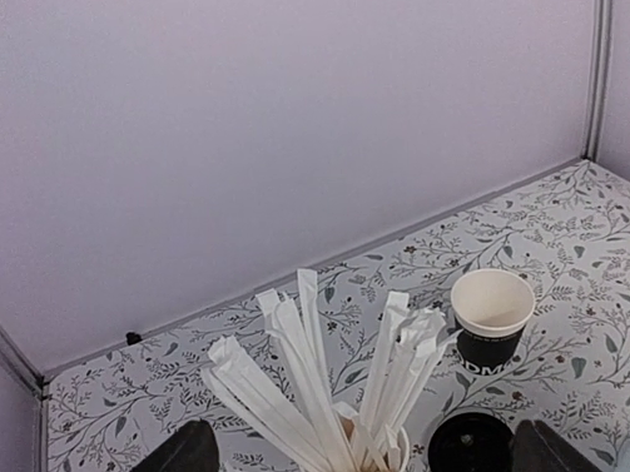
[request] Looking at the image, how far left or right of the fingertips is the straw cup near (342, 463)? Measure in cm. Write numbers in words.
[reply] Left two centimetres.
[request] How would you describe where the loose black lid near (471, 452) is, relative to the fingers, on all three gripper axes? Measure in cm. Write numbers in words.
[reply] Right eleven centimetres / down twenty-eight centimetres / forward nineteen centimetres.
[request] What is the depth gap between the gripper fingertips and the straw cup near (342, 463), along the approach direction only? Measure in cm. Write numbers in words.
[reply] Thirteen centimetres.
